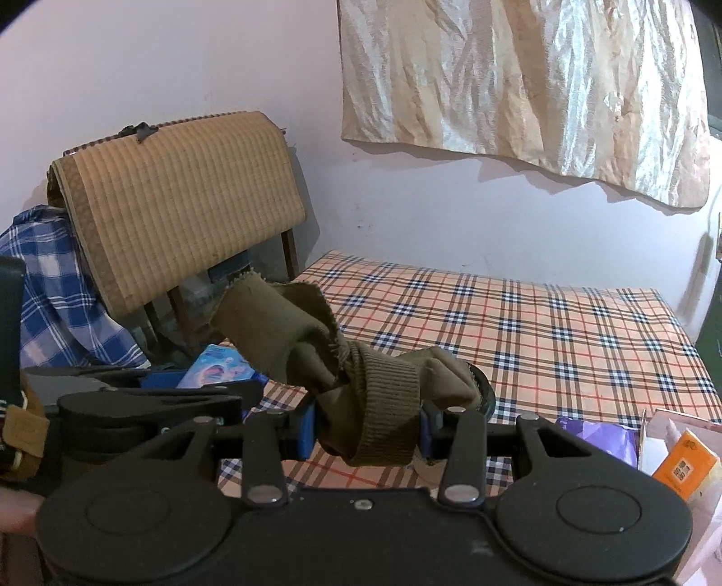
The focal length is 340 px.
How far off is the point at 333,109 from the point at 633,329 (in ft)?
3.745

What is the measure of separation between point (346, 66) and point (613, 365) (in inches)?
43.97

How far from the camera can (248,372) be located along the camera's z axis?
0.210m

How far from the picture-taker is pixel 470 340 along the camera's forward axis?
20.83 inches

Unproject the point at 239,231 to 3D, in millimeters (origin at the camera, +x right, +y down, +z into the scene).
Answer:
(-382, -259, 958)

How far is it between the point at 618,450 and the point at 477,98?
1.008 metres

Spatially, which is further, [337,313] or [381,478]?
[337,313]

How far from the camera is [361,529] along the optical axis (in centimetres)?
4.8

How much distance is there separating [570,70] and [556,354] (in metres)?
0.833

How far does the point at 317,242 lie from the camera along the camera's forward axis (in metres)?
1.391

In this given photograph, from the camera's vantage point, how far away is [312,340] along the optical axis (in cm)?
11.8

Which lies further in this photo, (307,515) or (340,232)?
(340,232)

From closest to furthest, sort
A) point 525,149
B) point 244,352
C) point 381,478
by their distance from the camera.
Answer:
point 244,352, point 381,478, point 525,149

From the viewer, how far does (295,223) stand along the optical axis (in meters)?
1.130

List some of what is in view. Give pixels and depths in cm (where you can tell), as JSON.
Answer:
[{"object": "tissue pack", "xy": [216, 367], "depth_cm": 21.2}, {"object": "purple bag", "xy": [596, 440]}, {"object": "orange box", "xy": [686, 464]}, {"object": "knotted olive-green cloth", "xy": [356, 387], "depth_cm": 11.3}]

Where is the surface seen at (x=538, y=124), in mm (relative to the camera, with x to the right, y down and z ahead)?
(525, -580, 798)

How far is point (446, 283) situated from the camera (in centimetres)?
69.4

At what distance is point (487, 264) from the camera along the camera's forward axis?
3.674 ft
